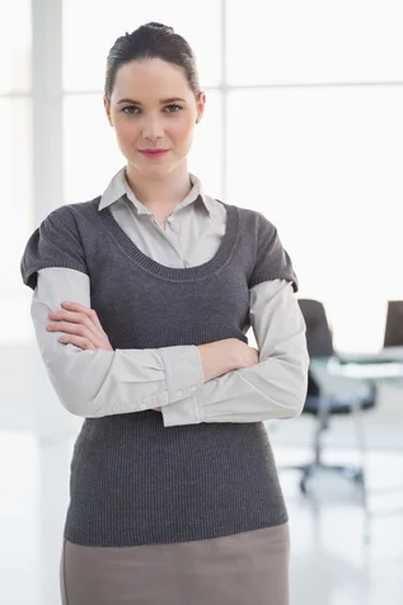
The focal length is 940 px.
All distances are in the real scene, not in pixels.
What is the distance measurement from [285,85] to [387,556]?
4.11m

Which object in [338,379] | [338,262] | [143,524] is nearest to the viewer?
[143,524]

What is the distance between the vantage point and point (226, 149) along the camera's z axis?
7388 millimetres

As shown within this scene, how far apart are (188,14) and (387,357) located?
358 cm

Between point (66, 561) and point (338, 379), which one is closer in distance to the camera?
point (66, 561)

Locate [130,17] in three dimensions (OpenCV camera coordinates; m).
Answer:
(-0.57, -2.27, 7.57)

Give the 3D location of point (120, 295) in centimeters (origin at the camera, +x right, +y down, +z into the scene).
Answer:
(-15, -1, 170)

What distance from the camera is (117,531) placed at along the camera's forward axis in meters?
1.64

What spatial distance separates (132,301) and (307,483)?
430 centimetres

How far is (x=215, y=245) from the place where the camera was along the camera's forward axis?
1.79m

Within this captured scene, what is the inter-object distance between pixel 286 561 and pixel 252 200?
597cm

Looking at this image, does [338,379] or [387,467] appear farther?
[387,467]

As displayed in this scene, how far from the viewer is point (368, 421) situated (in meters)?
7.21

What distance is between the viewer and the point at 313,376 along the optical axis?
5668mm

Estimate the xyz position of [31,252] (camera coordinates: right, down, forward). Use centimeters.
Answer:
(-32, -9, 178)

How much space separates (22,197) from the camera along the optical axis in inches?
311

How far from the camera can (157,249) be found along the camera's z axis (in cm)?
175

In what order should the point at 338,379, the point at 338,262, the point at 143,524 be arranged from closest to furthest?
the point at 143,524
the point at 338,379
the point at 338,262

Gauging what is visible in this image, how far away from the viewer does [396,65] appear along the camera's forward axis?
720 centimetres

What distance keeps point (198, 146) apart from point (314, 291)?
1486mm

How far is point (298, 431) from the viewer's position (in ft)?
23.7

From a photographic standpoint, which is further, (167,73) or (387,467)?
(387,467)

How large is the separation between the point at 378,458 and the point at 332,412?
137 centimetres
